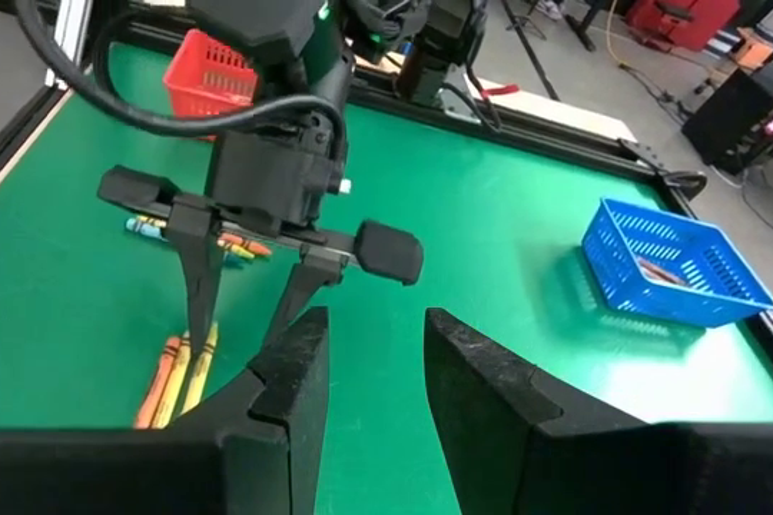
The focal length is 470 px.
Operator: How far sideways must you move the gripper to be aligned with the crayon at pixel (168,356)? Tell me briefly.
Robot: 11.8 cm to the left, approximately.
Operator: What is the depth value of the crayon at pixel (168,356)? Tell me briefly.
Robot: Roughly 28.7 cm.
